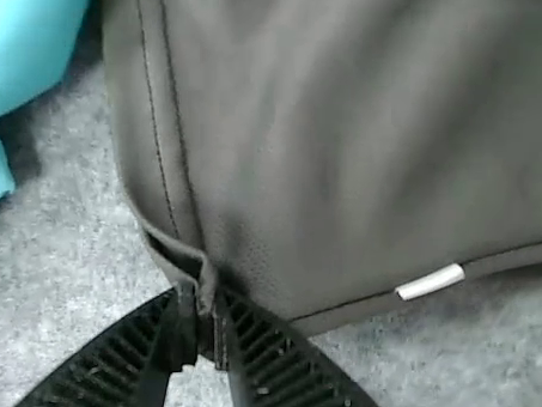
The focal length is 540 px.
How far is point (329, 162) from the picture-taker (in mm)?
152

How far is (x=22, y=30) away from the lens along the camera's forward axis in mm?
139

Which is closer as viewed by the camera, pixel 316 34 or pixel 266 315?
pixel 266 315

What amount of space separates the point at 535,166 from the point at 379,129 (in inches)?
1.64

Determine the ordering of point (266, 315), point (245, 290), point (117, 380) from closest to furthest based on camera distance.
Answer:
point (117, 380)
point (266, 315)
point (245, 290)

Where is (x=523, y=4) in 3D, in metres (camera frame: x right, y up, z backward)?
(0.067, 0.053, -0.153)

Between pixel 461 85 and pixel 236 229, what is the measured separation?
71mm

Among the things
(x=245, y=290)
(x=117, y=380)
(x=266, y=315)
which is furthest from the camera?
(x=245, y=290)

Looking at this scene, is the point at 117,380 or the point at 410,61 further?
the point at 410,61

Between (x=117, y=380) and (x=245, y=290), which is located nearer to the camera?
(x=117, y=380)

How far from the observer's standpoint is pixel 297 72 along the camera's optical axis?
152 millimetres

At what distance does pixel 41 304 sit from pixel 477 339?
0.422ft

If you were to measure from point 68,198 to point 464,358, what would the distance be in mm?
125

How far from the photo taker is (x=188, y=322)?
121 mm

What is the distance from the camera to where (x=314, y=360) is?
0.099m

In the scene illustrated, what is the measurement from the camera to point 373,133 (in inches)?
5.97

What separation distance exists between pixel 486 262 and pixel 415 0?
2.84 inches

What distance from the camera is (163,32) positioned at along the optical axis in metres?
0.158

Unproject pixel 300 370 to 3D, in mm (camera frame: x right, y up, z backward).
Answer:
(5, -29, -96)

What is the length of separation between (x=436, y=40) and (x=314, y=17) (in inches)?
1.30

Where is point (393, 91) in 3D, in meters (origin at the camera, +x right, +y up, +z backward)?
(0.033, 0.030, -0.152)

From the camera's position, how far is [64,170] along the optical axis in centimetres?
16.4

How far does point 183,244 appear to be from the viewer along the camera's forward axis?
143mm
